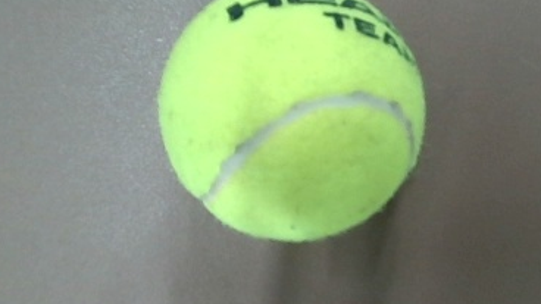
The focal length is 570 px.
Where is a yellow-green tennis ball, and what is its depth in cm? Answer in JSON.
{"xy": [291, 96], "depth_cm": 12.8}
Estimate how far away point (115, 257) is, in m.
0.178
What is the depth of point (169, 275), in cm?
18.1
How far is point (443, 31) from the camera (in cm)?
17.9
